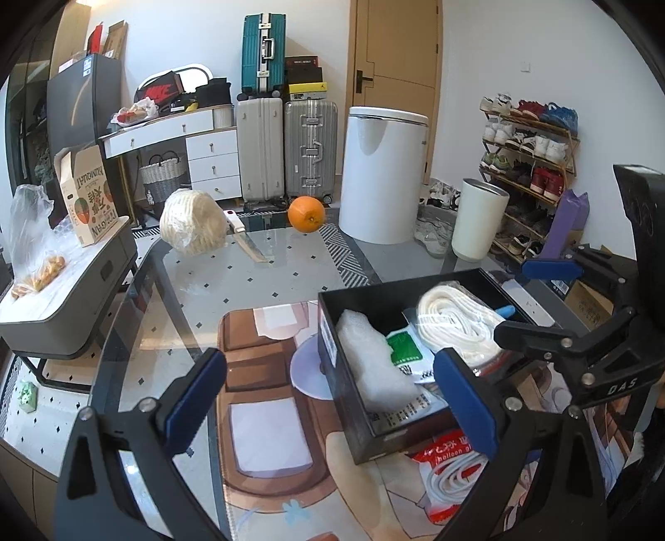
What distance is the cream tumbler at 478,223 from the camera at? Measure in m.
Roughly 0.353 m.
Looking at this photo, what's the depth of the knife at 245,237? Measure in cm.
Roughly 42.8 cm.
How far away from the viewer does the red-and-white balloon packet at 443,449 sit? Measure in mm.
Roughly 141 mm.
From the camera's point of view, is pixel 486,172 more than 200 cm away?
Nope.
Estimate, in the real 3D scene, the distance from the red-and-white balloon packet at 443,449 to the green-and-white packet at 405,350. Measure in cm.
Roughly 8.8 cm.
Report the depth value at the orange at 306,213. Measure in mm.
Roughly 411 mm.
